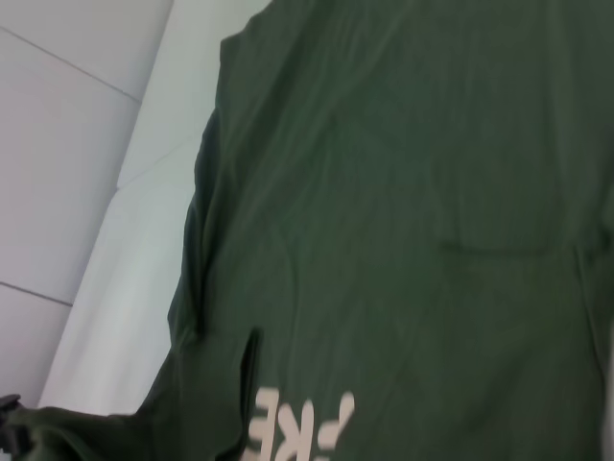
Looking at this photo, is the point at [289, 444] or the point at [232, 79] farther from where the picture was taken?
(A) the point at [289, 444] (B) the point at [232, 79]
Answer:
(B) the point at [232, 79]
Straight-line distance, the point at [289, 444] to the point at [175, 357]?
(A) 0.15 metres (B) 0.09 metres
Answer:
(A) 0.15 metres
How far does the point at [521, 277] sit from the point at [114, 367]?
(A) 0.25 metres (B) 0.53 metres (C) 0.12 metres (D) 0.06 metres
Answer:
(B) 0.53 metres
